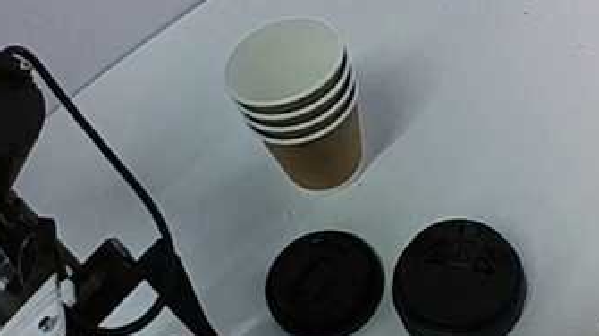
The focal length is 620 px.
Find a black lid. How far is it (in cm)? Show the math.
Pixel: (326, 279)
Endpoints: (283, 328), (367, 244)
Span in pixels = sqrt((367 - 283)^2 + (328 - 244)^2) = 119 px
Actual span: about 8.7 cm
Distance from the camera = focal length * actual span / span in pixels = 620 * 8.7 / 119 = 45.3 cm
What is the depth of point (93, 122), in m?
0.617
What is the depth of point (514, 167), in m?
0.481
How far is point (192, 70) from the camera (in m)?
0.619
